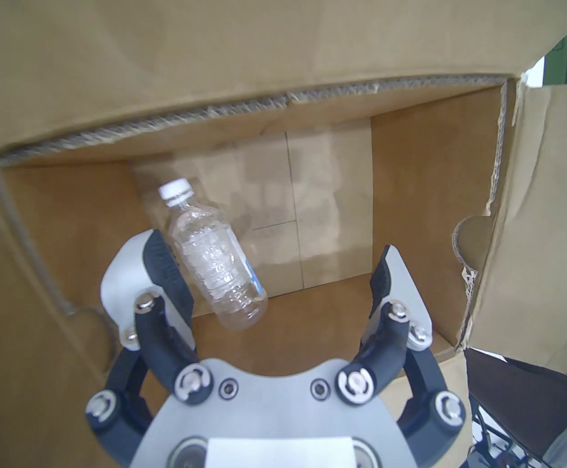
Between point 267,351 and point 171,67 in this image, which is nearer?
point 171,67

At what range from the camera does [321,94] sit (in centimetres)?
10.3

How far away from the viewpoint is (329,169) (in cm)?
28.1

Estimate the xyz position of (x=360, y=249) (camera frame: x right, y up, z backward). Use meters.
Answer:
(0.116, -0.024, -0.329)

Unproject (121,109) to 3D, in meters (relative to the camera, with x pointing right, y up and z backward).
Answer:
(-0.067, 0.051, -0.083)

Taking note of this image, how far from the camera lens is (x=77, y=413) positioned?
99mm

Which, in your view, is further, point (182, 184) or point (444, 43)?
point (182, 184)

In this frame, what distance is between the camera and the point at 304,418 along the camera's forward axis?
0.049 meters

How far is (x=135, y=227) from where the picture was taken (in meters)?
0.210

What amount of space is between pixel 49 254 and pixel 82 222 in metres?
0.037

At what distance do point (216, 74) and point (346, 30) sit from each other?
0.171ft

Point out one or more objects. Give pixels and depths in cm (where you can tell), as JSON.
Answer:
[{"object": "cardboard box", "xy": [420, 213], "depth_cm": 22.8}, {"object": "clear bottle", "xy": [212, 263]}]

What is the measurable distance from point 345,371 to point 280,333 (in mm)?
226

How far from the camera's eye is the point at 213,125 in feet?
0.377

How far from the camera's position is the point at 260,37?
73 mm

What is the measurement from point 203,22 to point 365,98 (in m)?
0.094

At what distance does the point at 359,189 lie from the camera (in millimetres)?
299

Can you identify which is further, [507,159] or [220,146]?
[220,146]
